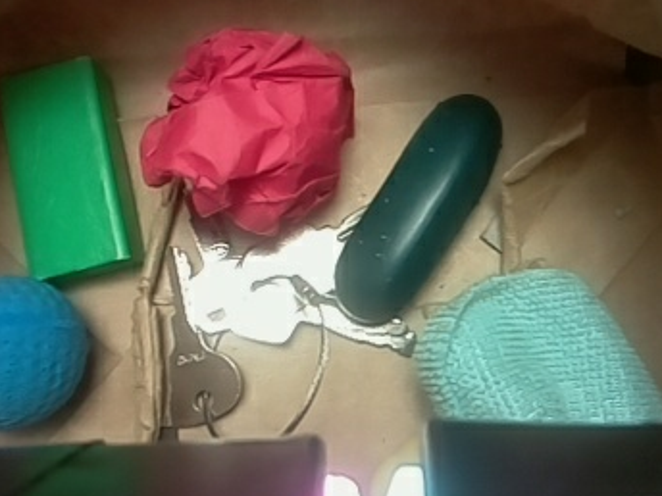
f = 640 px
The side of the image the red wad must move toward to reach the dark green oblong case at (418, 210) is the right.
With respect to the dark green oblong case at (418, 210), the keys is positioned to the left in the frame.
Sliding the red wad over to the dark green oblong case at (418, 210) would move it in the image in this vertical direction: down.
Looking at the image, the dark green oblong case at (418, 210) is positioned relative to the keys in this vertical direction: up.
